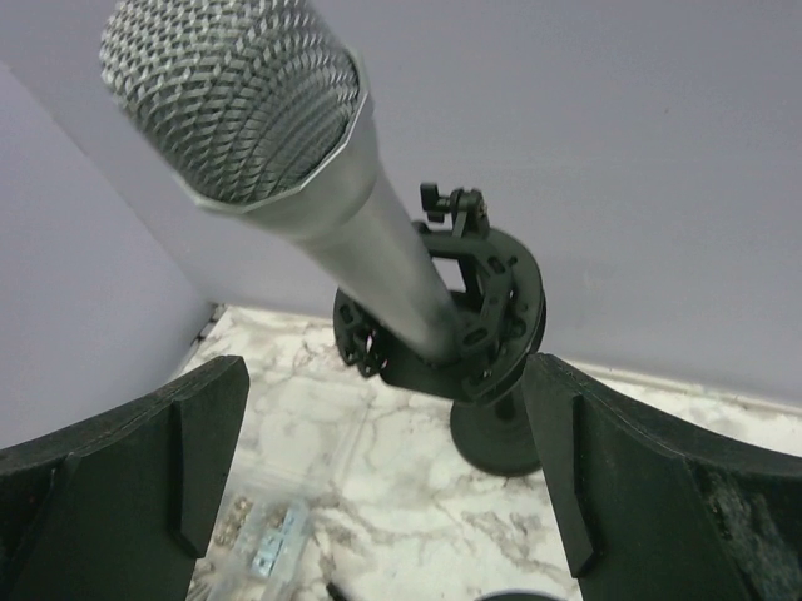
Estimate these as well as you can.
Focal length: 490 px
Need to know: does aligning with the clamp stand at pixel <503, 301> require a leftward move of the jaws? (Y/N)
N
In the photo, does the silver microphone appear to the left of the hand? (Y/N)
Y
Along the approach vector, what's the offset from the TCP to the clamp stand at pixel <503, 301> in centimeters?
5.9
